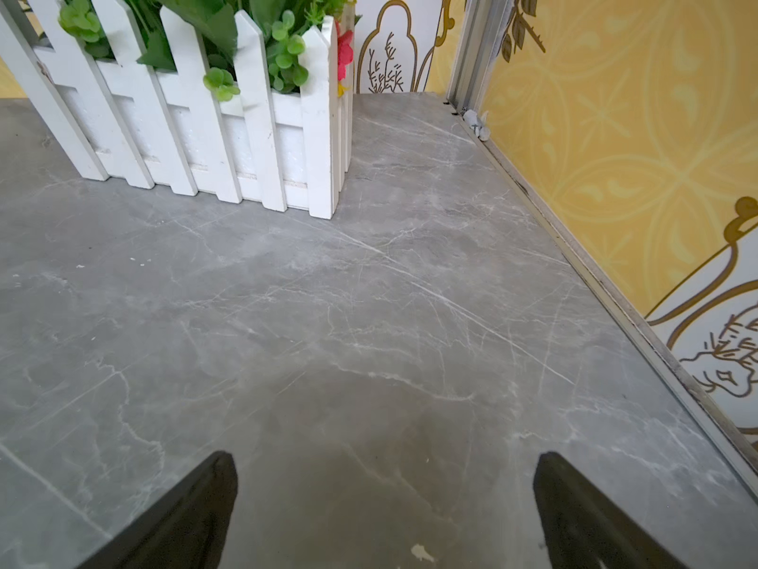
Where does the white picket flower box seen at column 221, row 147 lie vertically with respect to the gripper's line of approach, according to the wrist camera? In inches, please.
2.7 up
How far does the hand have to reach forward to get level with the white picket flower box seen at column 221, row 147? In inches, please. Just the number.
7.1
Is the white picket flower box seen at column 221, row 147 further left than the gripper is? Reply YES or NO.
YES
